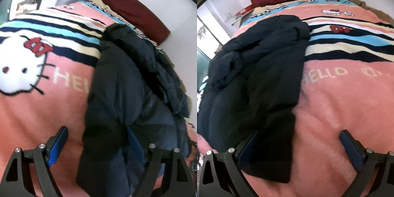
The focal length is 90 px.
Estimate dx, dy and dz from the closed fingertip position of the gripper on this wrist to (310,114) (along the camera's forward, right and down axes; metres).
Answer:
(0.005, 0.014, -0.021)

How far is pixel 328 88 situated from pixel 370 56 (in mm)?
166

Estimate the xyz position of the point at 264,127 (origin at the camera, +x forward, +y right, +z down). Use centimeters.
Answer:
(11.7, -4.1, 3.9)

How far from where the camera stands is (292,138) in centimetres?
11.4

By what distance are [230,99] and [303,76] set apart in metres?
0.154

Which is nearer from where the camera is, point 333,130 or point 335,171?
point 335,171

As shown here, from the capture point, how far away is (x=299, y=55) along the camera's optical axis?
185 mm

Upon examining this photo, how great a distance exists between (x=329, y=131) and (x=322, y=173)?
0.052 metres

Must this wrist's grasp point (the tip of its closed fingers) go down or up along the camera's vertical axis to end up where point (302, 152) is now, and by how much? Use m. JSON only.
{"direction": "down", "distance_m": 0.021}

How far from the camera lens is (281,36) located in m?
0.217

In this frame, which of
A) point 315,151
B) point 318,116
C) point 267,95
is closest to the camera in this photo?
point 315,151

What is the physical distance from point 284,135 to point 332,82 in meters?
0.116

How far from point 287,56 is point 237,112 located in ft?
0.488

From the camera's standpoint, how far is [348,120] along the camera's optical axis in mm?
105

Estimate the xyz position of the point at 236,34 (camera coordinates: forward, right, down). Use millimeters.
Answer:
(667, -630, -680)

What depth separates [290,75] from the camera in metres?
0.162

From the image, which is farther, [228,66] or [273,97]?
[228,66]

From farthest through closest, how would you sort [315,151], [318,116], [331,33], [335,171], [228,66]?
[331,33] → [228,66] → [318,116] → [315,151] → [335,171]

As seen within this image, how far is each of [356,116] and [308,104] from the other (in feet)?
0.247

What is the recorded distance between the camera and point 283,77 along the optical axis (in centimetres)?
16.0

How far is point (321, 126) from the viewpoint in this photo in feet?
0.371

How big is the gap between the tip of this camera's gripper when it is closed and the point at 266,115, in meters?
0.055

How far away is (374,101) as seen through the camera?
0.342 feet

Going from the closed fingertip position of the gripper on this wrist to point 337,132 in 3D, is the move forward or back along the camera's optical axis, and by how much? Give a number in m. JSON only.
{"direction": "back", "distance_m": 0.025}

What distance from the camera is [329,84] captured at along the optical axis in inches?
5.93

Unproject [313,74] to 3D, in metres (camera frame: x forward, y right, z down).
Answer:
(0.174, 0.034, -0.047)

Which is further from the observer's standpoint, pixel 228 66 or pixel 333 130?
pixel 228 66
